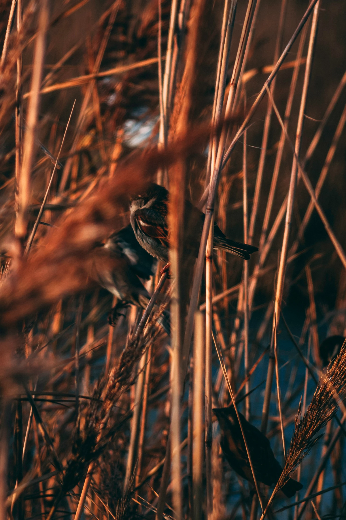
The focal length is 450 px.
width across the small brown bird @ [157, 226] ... 71 mm
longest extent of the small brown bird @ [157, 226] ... 147 mm
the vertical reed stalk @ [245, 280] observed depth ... 517 mm
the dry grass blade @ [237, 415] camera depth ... 399 mm
